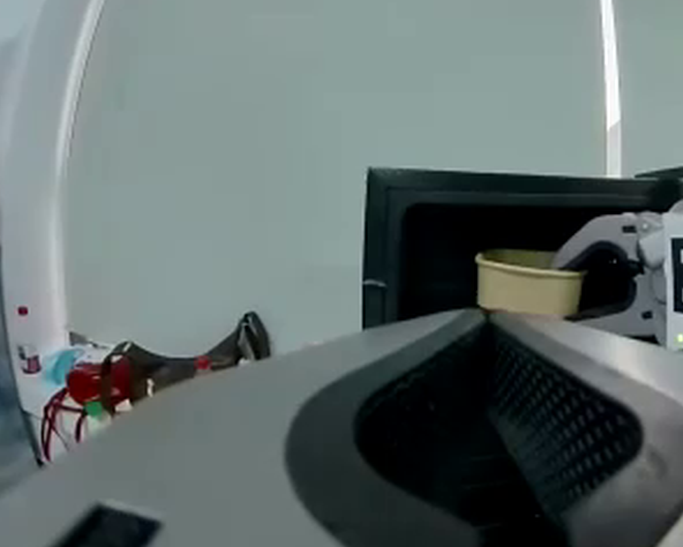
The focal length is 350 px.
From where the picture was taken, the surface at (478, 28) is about 74.7 centimeters away.
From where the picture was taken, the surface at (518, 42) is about 73.4 centimeters away.
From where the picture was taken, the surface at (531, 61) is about 74.0 centimeters away.
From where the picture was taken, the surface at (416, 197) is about 32.6 centimeters away.
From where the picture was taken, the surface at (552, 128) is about 77.8 centimeters away.
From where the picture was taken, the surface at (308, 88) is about 88.6 centimeters away.
